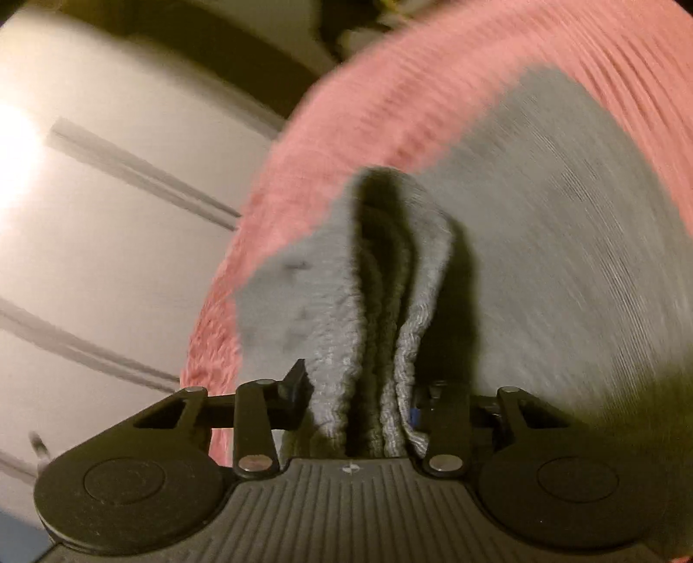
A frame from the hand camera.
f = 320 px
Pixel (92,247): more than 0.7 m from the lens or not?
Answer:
yes
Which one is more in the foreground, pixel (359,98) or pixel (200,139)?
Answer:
pixel (359,98)
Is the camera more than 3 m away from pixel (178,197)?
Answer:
no
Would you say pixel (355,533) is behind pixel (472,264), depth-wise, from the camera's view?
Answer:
no
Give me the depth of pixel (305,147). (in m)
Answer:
0.532
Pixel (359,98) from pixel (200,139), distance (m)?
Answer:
1.113
